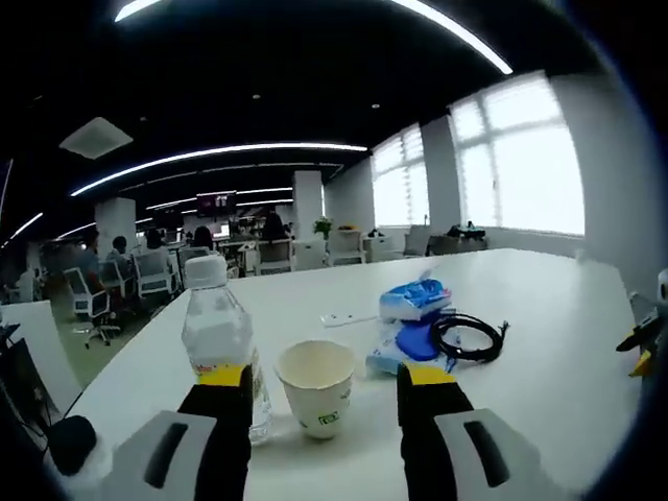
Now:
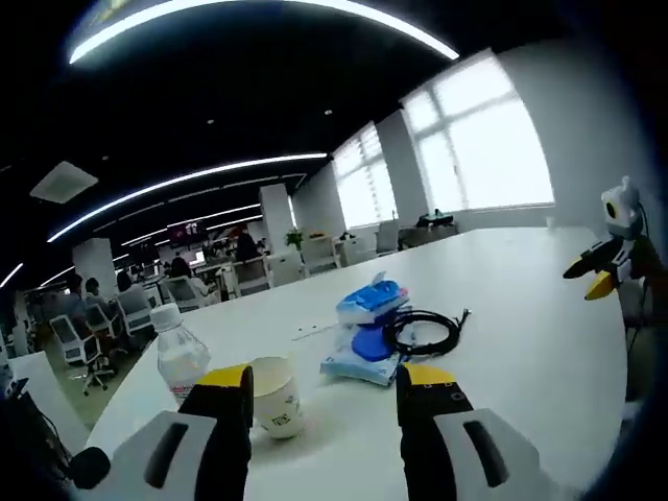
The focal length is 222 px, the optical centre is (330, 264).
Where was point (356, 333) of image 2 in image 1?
[400, 329]
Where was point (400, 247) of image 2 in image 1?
[427, 253]
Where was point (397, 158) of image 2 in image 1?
[437, 163]
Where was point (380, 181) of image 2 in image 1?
[417, 183]
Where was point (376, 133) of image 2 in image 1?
[419, 135]
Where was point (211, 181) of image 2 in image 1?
[247, 157]
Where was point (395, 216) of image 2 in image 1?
[426, 221]
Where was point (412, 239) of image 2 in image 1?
[440, 247]
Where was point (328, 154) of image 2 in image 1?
[368, 149]
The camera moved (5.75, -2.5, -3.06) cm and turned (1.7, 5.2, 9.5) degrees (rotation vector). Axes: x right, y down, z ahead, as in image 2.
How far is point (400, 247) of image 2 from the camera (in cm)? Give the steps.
Match in image 1: (427, 253)
Lens distortion: too large to triangulate
Depth ≈ 283.8 cm
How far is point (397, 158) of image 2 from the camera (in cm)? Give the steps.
Match in image 1: (437, 163)
Lens distortion: too large to triangulate
Depth ≈ 302.4 cm
